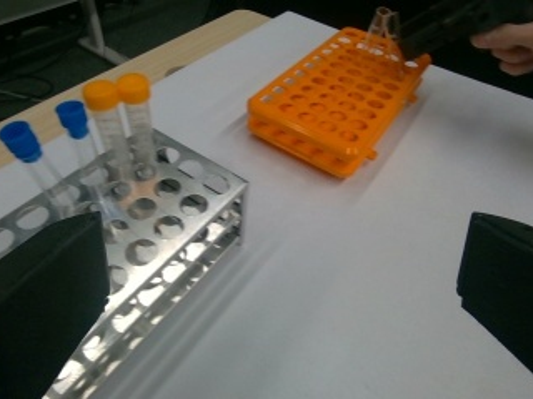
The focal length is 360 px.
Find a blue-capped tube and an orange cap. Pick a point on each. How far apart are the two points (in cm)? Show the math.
Blue-capped tube: pixel (17, 137), depth ≈ 18.8 cm
Orange cap: pixel (134, 82), depth ≈ 23.1 cm
Gap across the image ≈ 6.4 cm
Depth gap = 23.1 − 18.8 = 4.3 cm
Total distance = √(gap across the image² + depth gap²) = √(6.4² + 4.3²) = 7.7 cm
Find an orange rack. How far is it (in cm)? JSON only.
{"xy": [323, 112], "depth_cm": 36.0}
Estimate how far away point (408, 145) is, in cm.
40.9
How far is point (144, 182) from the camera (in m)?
0.247
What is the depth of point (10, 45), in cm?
176.0
